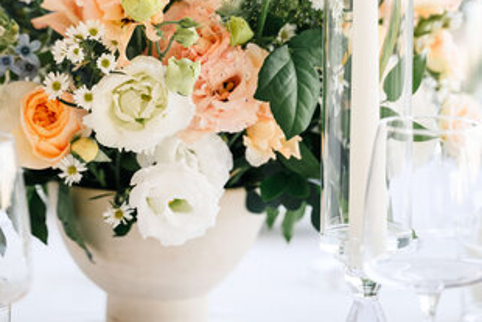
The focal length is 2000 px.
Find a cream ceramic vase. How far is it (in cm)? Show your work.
Position in the image: (157, 268)
Endpoints: (84, 273), (243, 255)
Size in the image = √((243 - 84)² + (273 - 255)²) = 160 px
Real size ≈ 12.0 cm
Distance = focal length · real size / size in the image = 2000 · 12.0 / 160 = 150.0 cm
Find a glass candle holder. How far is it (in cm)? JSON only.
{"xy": [363, 45], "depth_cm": 139.1}
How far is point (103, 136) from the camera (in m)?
1.407
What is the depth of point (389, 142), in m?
1.302
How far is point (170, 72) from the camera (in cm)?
138.8
